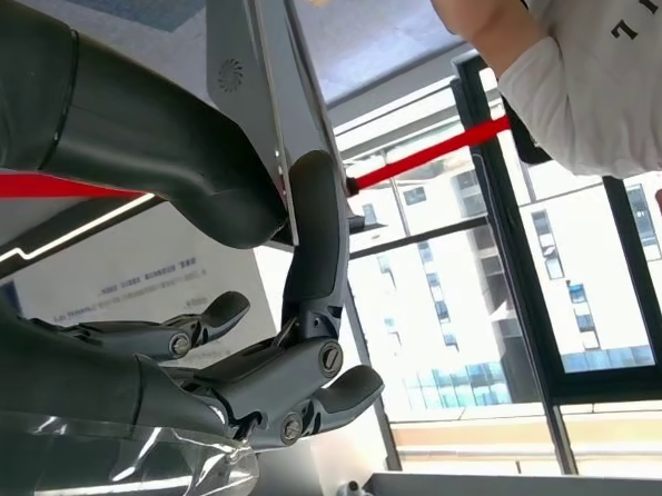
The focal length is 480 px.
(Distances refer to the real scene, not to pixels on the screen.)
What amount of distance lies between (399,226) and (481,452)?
1946 millimetres

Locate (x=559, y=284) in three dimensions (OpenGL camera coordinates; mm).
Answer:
(1543, -249, -3376)

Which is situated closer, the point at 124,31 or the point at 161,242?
the point at 124,31

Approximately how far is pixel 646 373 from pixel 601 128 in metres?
3.006

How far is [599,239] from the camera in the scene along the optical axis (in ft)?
10.639

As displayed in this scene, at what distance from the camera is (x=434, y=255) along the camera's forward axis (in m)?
3.919

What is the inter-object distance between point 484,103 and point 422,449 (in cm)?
286.3

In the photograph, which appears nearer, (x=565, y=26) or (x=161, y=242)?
(x=565, y=26)

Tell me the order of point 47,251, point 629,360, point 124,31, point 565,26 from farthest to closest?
point 47,251
point 629,360
point 124,31
point 565,26

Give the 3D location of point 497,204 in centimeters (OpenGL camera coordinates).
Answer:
(113.4, 29.8, -338.6)

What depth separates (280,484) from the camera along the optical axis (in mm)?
3320

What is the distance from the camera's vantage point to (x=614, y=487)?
111.75 inches

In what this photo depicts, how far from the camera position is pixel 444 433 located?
13.309ft

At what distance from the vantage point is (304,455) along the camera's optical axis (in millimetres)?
3208

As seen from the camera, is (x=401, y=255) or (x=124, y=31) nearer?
(x=124, y=31)

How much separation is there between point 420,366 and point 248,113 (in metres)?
3.238

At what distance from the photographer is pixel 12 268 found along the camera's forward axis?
4.765 meters

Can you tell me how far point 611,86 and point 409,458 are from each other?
404.0 centimetres

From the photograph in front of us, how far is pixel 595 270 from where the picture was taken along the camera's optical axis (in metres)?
3.265

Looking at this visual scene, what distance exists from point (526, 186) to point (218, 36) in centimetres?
266.6

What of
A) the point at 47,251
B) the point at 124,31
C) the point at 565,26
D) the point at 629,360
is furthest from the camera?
the point at 47,251

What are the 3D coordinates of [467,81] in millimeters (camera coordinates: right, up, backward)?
(945, 1157, -3447)

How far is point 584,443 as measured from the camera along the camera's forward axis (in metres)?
3.806
